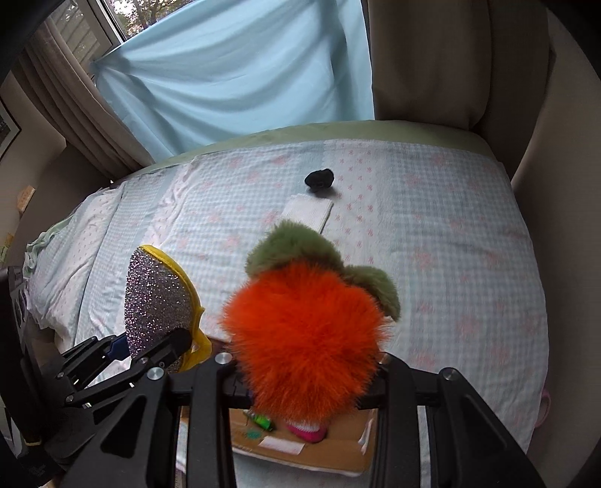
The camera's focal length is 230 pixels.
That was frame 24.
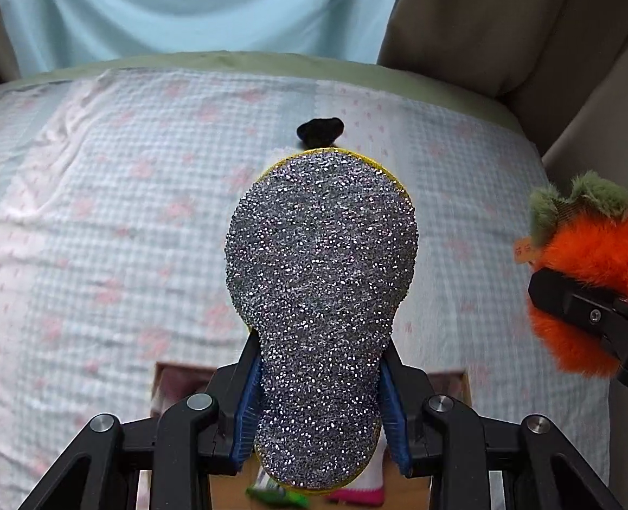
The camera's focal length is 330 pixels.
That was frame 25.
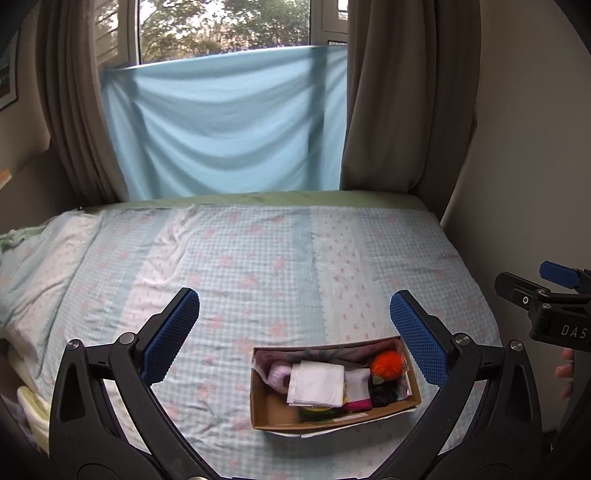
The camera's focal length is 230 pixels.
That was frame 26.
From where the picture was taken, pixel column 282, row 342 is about 50.7cm away.
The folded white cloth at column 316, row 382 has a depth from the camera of 36.5cm.
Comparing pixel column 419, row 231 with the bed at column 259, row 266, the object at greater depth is pixel column 419, row 231.
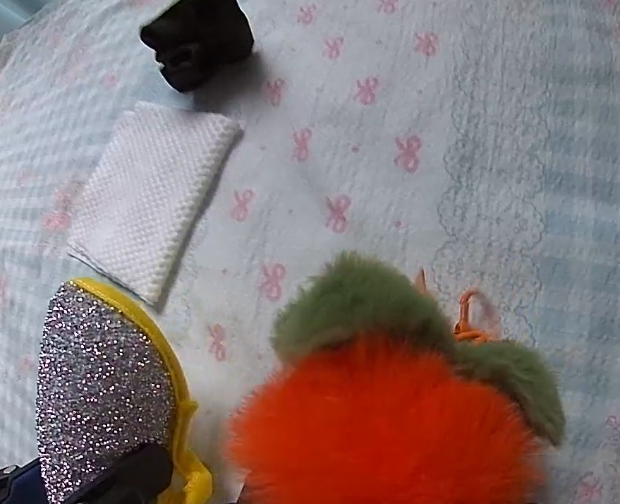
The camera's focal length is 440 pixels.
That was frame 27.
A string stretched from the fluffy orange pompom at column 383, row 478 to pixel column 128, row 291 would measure 18.7cm.
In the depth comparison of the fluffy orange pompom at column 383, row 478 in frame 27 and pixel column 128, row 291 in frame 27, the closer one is the fluffy orange pompom at column 383, row 478 in frame 27.
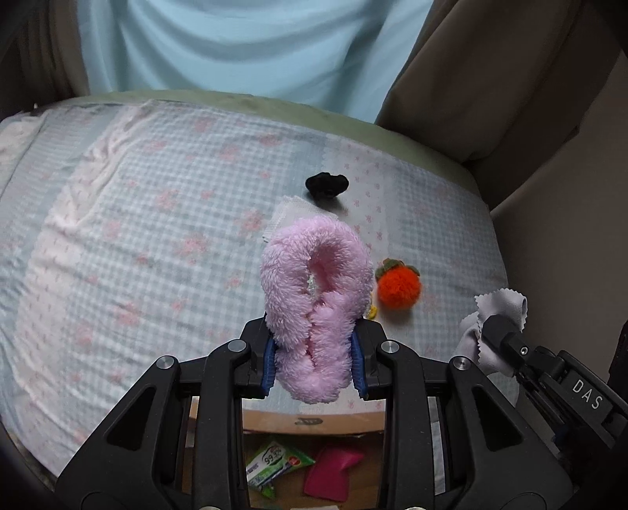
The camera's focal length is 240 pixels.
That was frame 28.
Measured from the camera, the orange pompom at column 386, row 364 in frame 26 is 38.7cm away.
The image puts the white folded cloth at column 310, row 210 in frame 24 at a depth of 52.2cm.
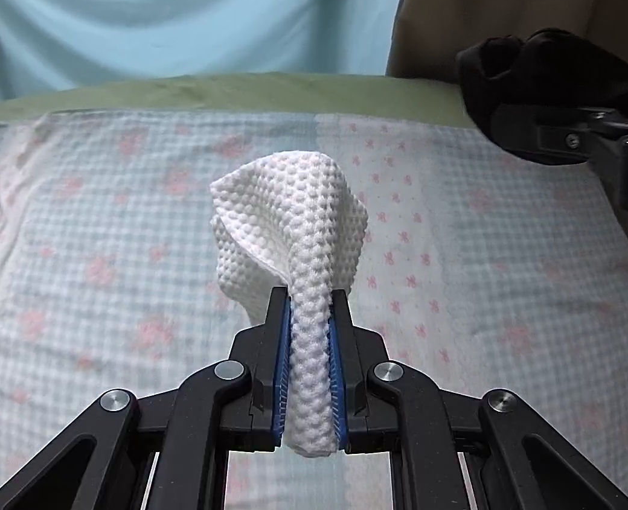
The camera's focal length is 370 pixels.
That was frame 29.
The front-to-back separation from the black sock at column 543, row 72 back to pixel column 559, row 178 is 43.2cm.
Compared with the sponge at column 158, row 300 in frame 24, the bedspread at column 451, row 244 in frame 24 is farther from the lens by 26.7cm.
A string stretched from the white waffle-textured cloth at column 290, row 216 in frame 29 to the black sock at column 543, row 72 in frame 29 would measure 10.5cm.
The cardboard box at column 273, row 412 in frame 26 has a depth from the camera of 36.5cm.
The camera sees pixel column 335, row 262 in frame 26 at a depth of 69.4cm.
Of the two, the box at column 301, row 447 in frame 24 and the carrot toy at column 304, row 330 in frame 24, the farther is the box.
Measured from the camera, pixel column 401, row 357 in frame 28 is 6.9cm away.
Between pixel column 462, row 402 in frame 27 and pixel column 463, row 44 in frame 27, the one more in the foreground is pixel column 462, row 402 in frame 27.
